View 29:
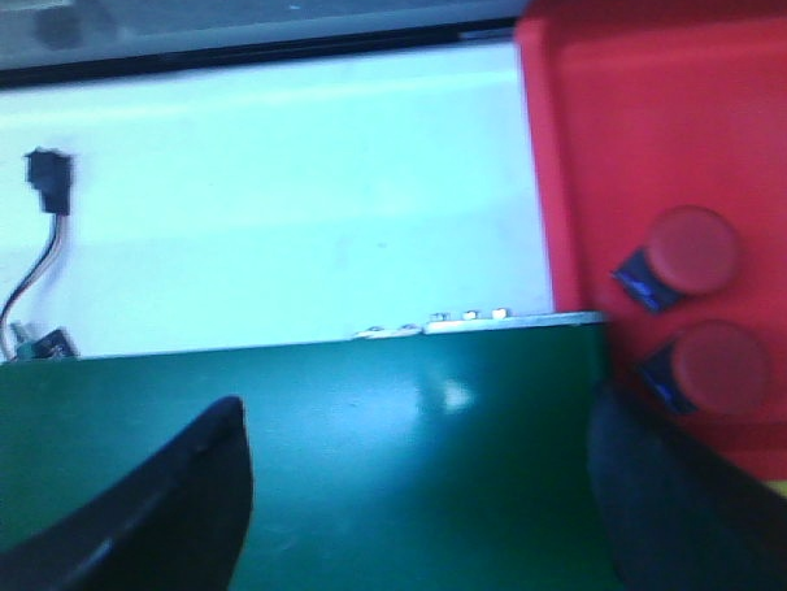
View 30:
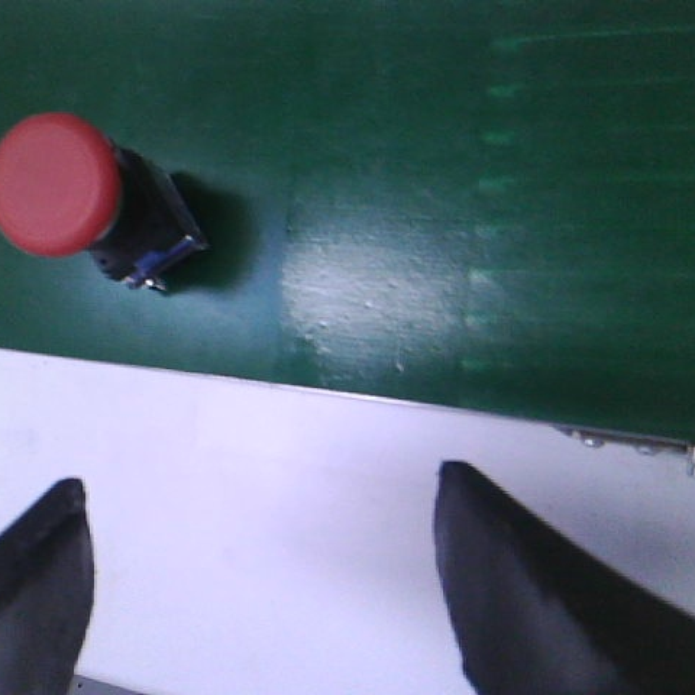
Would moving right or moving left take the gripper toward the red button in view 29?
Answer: right
